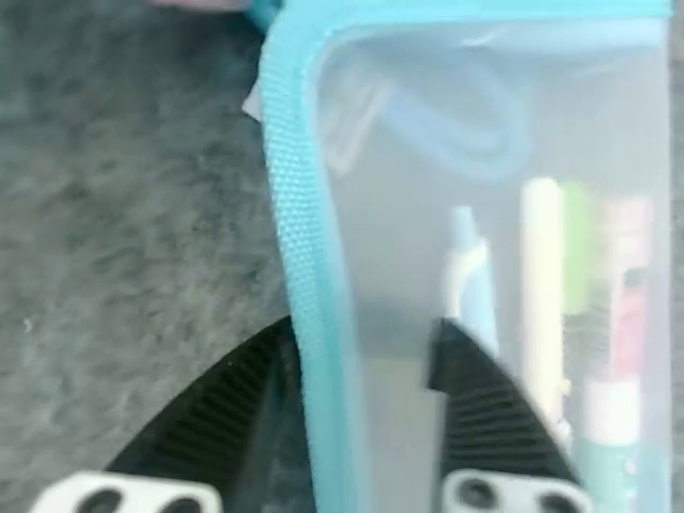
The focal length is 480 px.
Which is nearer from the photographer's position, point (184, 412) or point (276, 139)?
point (184, 412)

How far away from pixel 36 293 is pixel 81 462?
1.56 inches

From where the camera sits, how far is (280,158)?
0.375ft

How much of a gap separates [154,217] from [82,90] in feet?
0.095

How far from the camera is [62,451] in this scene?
10.7 cm

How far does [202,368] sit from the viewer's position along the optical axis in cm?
11.6

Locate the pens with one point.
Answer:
(540, 300)

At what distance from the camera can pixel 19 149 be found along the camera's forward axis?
0.316 feet

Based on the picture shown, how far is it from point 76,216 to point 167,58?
0.128ft

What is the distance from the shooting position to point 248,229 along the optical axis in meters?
0.117

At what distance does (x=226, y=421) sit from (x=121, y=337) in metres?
0.036

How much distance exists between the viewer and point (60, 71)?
0.097m

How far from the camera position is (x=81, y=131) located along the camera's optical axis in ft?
0.329

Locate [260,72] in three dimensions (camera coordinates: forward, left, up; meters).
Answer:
(0.112, 0.021, 0.043)

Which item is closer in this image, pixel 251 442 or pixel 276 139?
pixel 251 442

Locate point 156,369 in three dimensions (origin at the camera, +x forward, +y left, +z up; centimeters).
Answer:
(11.2, 4.5, -2.6)

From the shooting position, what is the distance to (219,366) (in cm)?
10.3
